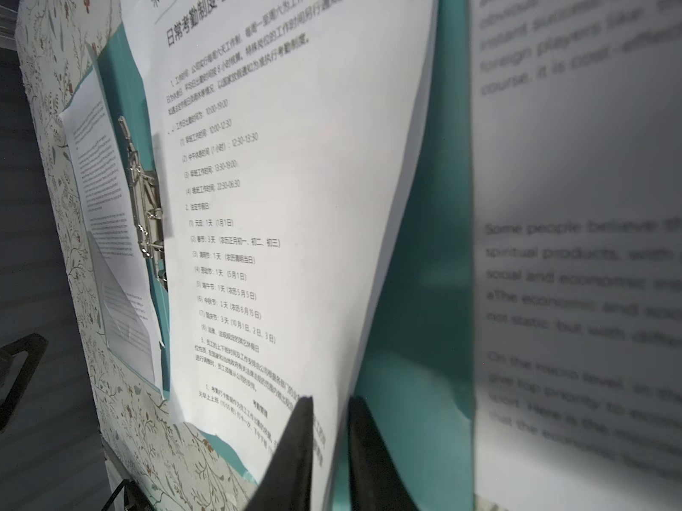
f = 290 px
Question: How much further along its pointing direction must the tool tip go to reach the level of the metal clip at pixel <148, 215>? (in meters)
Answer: 0.131m

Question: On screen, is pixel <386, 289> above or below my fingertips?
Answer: above

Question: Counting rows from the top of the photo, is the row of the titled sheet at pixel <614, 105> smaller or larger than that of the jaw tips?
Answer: smaller

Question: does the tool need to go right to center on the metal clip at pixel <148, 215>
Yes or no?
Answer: no

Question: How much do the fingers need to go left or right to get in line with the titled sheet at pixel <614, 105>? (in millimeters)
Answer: right 65mm

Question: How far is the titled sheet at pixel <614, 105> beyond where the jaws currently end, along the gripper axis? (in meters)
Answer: 0.010m

